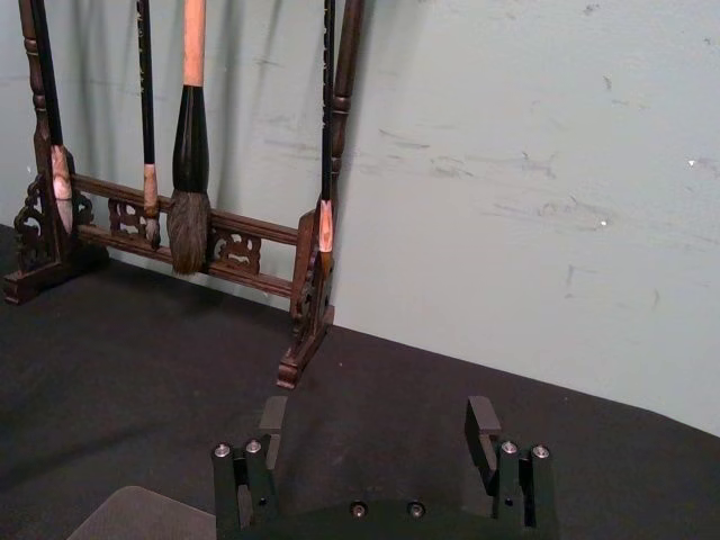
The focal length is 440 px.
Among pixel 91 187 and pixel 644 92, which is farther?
pixel 91 187

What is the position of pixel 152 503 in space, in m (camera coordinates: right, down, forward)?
(-0.111, 0.126, 0.237)

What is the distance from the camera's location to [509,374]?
38.2 cm

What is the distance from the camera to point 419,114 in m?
0.33

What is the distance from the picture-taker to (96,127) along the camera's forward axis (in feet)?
1.38

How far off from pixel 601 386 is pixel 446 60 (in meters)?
0.29

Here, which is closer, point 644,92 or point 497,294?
point 644,92

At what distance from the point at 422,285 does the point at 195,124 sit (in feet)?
0.71

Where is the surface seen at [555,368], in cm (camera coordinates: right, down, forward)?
(16.6, 8.2, 37.0)

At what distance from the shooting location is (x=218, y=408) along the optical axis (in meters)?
0.30

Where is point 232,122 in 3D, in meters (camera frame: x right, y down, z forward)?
(-0.106, -0.126, 0.375)

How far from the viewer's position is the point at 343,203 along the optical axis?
0.37 metres

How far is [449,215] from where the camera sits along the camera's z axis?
0.35 m

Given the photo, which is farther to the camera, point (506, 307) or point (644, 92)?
point (506, 307)

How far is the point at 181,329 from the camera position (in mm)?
380

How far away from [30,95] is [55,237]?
0.16 meters

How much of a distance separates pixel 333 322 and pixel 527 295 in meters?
0.17

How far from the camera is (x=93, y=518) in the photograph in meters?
0.23

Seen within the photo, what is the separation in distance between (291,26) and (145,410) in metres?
0.30

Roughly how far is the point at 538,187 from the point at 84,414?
0.35 metres

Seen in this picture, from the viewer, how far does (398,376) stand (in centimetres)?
36.2
